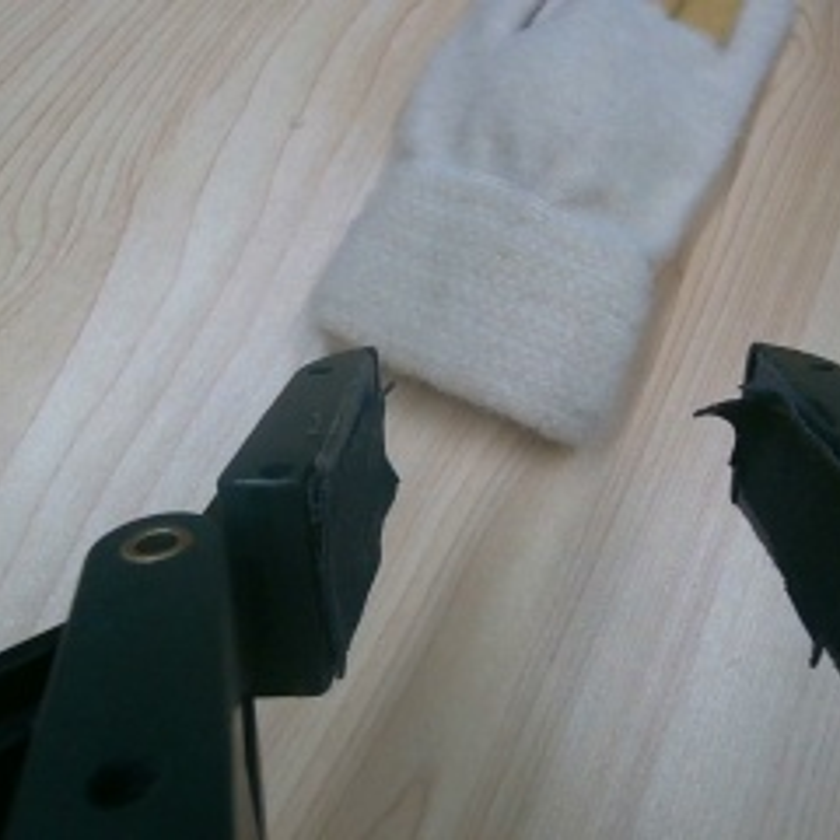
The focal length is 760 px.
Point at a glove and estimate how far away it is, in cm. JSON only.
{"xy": [575, 113], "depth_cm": 19.3}
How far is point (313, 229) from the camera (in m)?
0.200
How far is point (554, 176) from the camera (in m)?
0.188
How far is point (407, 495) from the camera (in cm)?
17.5
